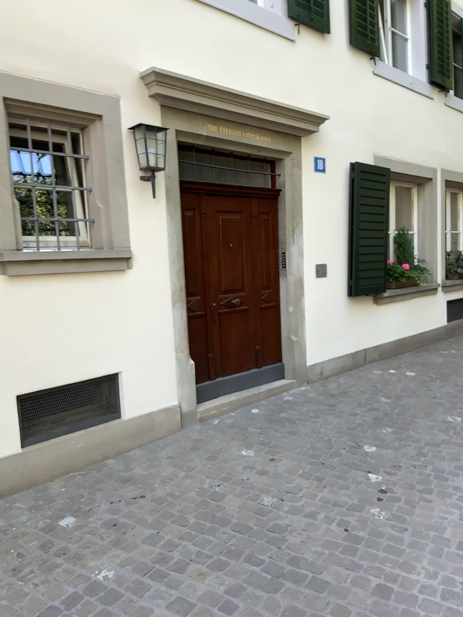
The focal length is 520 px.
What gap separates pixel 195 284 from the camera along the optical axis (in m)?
4.62

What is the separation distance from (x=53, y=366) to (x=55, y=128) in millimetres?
1667

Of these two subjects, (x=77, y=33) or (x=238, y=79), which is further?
(x=238, y=79)

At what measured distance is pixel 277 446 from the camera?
12.7 feet

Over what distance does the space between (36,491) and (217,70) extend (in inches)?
141

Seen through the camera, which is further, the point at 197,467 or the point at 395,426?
the point at 395,426

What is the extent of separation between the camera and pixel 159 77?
3887 mm

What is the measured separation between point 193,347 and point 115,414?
99cm

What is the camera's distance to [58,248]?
360cm

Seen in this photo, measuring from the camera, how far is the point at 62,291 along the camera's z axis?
3516mm

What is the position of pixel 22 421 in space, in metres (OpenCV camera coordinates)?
(-1.44, 0.78, 3.52)

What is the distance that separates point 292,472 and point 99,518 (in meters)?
1.26

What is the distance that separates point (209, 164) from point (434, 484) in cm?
315

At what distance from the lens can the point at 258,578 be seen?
2373 millimetres

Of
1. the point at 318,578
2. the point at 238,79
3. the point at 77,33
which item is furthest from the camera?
the point at 238,79

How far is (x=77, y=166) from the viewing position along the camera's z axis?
3779mm

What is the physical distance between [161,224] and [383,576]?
2.87 metres

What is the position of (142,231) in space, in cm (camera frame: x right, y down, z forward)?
(-70, -58, 398)

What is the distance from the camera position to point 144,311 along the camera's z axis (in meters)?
4.02

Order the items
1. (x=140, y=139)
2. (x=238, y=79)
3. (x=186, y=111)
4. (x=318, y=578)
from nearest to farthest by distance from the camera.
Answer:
(x=318, y=578), (x=140, y=139), (x=186, y=111), (x=238, y=79)

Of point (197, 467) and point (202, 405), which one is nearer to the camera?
point (197, 467)

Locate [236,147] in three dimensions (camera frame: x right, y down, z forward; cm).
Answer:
(4, -146, 470)

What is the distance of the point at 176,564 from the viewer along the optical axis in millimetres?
2482
